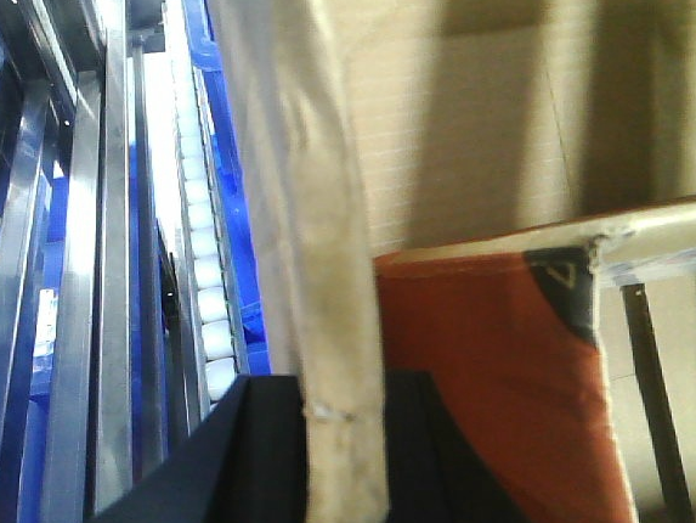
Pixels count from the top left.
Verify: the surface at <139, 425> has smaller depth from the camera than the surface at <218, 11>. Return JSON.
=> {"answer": false}
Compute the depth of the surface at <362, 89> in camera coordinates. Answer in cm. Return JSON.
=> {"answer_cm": 28.1}
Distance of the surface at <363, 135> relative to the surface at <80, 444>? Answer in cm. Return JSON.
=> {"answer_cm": 27.5}
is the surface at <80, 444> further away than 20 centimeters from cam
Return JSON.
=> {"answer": true}
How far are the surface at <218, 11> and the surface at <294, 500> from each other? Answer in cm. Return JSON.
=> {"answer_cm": 9.5}
